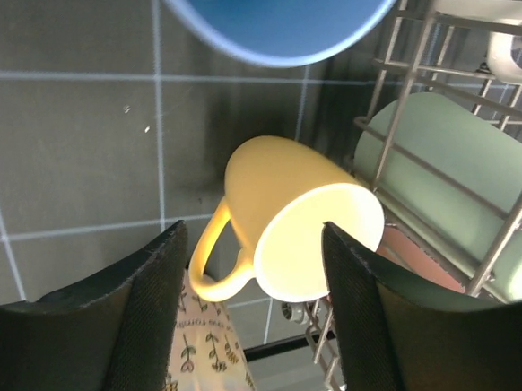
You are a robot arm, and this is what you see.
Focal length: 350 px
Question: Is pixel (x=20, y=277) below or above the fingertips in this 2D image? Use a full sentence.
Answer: Pixel (x=20, y=277) appears below the fingertips in the 2D image.

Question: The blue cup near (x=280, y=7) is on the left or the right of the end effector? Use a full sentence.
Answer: To bring the tool in line with the blue cup near (x=280, y=7), nudge it right.

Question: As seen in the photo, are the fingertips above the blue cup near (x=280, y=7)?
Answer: No.

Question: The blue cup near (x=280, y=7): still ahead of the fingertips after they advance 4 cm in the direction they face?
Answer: Yes.

